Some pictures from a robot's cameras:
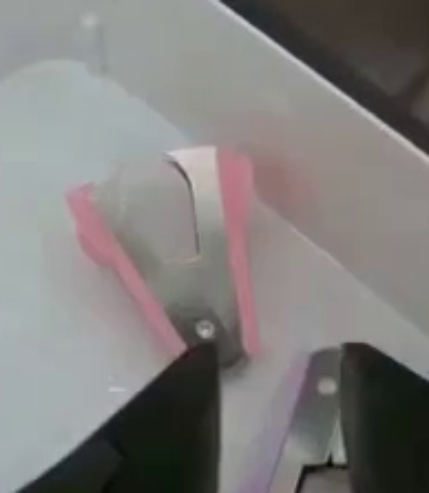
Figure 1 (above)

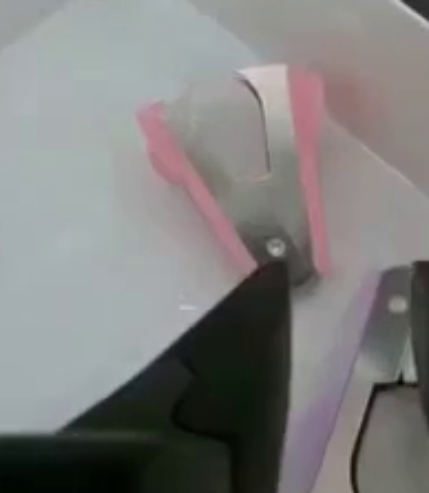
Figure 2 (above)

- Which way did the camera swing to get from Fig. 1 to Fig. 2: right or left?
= left
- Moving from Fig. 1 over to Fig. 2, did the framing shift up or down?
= down
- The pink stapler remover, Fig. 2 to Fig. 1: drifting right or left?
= left
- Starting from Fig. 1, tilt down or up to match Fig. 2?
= down
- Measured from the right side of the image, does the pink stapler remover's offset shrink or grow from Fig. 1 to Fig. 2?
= shrink
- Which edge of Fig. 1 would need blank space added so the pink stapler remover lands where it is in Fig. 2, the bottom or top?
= bottom
